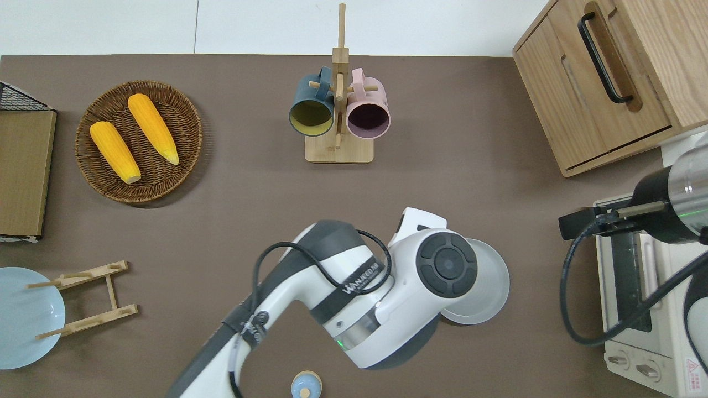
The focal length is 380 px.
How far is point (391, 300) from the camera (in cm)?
39.6
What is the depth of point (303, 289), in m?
0.412
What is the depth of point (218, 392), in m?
0.339
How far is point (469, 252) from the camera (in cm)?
40.1
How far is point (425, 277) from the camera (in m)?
0.380
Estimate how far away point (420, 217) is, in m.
0.553
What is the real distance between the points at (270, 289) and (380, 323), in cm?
11.9
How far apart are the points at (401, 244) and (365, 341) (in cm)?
11.5
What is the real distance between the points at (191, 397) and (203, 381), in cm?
1.5
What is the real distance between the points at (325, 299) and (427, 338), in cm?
12.0
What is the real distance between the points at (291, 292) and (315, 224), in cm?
7.9
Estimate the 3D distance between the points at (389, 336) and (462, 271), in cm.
10.1
